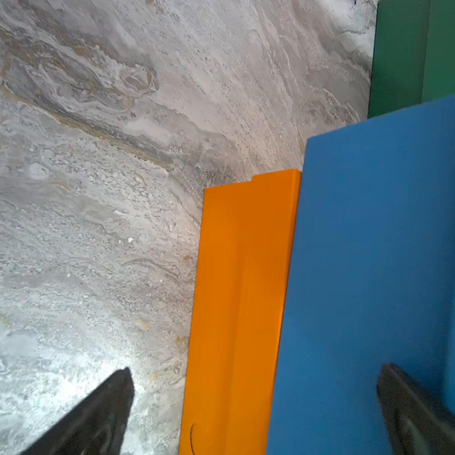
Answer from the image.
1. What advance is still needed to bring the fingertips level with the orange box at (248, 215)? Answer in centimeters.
10.1 centimeters.
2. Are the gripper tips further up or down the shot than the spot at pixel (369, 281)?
Down.
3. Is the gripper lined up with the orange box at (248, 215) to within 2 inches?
Yes.
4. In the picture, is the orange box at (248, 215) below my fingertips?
No.
